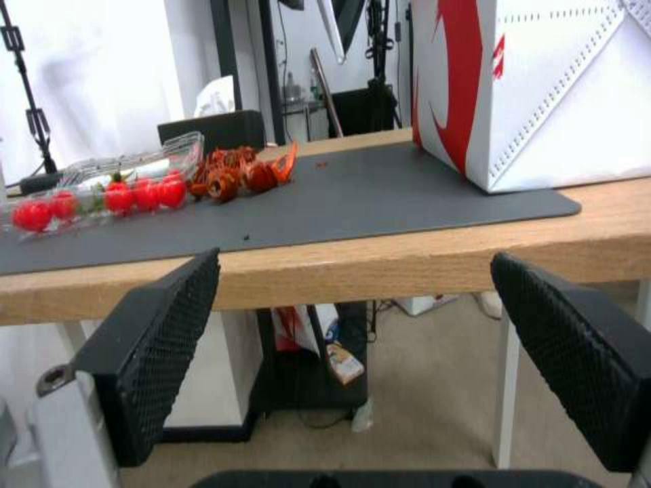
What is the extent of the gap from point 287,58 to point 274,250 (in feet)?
8.828

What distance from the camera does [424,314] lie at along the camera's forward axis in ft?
5.471

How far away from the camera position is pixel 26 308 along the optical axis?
243 mm

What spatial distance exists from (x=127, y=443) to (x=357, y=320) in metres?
1.494

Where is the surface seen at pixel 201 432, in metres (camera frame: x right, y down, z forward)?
(-0.463, 0.503, 1.178)

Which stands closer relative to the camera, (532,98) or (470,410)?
(532,98)

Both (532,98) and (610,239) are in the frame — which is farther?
(532,98)

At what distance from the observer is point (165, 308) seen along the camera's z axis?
0.082 meters

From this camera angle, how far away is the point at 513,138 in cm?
25.2

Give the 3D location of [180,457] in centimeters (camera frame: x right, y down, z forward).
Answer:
(-52.3, 55.5, 114.3)

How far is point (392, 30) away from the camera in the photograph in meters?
2.438

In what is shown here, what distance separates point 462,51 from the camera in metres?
0.281

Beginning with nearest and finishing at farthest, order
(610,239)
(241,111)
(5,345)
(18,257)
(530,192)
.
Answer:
(610,239), (530,192), (18,257), (241,111), (5,345)

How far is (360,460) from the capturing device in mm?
1041

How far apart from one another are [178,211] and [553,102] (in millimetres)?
366

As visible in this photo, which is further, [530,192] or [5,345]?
[5,345]

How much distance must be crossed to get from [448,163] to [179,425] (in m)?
1.230

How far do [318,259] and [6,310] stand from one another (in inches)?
9.44

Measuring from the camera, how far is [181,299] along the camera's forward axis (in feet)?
0.292

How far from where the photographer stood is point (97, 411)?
6.2 cm

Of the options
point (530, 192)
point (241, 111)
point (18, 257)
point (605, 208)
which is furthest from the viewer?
point (241, 111)

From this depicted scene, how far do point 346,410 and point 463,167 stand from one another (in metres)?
1.041

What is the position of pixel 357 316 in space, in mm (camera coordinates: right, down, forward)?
(133, 252, 1555)
